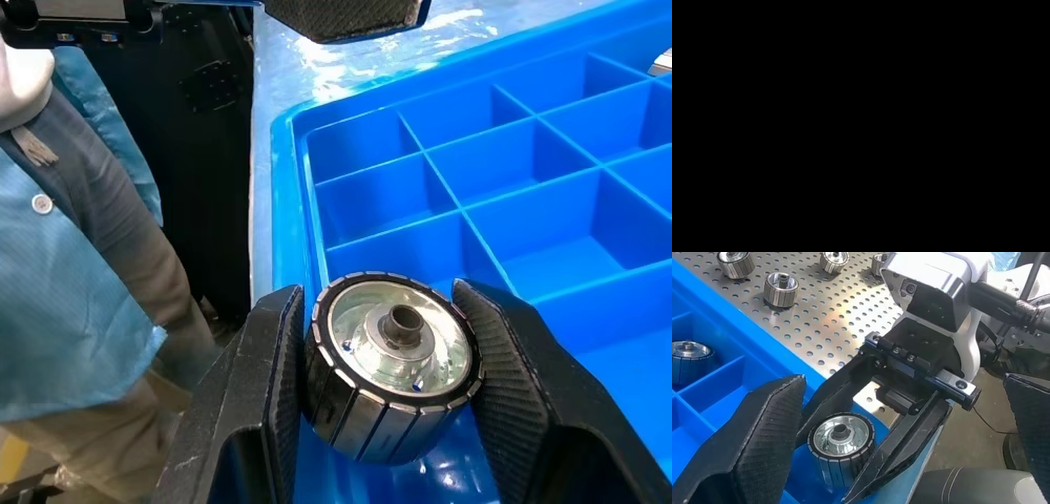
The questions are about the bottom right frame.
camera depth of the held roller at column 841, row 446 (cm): 14.7
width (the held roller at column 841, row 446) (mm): 32
